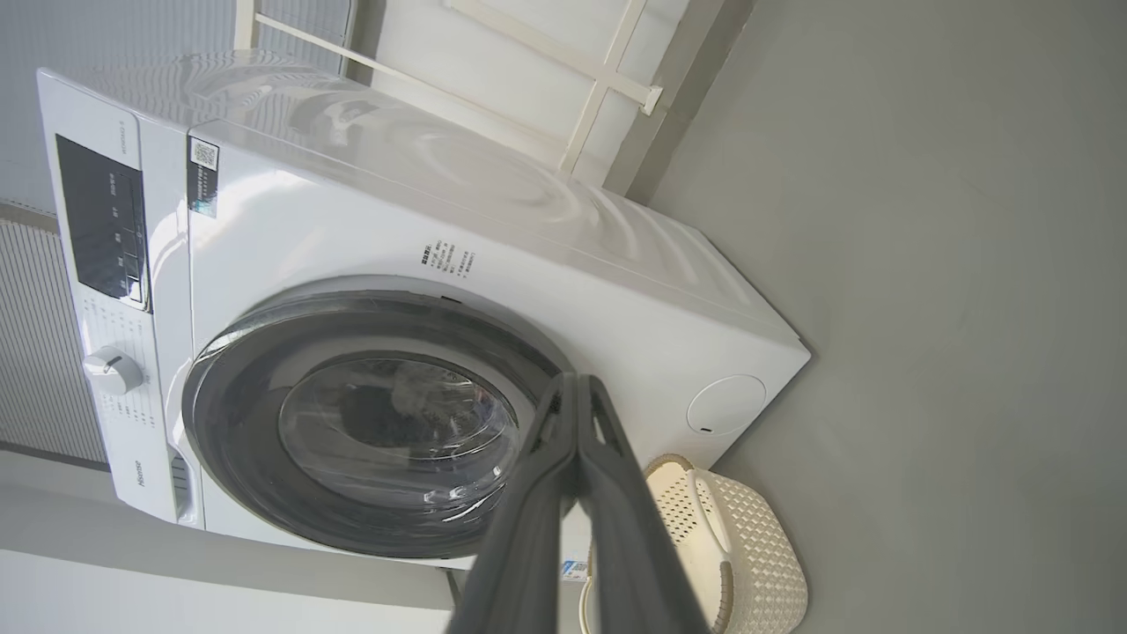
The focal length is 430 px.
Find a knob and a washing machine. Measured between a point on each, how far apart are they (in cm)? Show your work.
Knob: at (111, 371), depth ≈ 42.2 cm
Washing machine: at (349, 276), depth ≈ 40.5 cm
Offset across the image ≈ 28.0 cm
Depth offset = 42.2 − 40.5 = 1.7 cm
Straight-line distance = √(offset across the image² + depth offset²) = √(28.0² + 1.7²) = 28.1 cm
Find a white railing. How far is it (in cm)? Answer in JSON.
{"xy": [604, 73], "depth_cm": 101.9}
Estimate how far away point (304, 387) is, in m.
0.463
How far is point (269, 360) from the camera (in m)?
0.411
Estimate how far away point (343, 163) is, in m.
0.390
